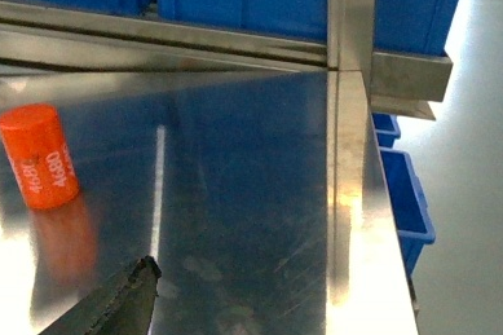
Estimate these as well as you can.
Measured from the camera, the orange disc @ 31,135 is 42.9 centimetres away.
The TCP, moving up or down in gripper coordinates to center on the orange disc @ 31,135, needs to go 12.9 centimetres down.
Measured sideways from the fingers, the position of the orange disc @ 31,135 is 24.8 centimetres to the left.
